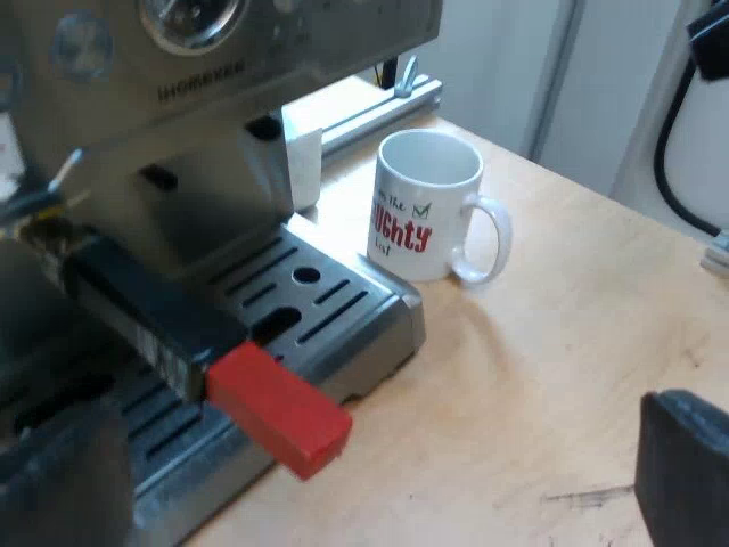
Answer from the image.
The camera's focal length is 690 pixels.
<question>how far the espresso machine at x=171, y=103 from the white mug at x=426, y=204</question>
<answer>28.8 centimeters</answer>
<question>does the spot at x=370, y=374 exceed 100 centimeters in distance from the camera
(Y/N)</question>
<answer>N</answer>
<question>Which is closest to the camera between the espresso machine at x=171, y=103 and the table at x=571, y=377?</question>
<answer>the espresso machine</answer>
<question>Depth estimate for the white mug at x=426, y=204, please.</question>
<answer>50.2 centimeters</answer>
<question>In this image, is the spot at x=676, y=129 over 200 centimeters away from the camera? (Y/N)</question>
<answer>N</answer>
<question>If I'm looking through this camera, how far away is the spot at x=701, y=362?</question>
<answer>51.7 centimeters</answer>
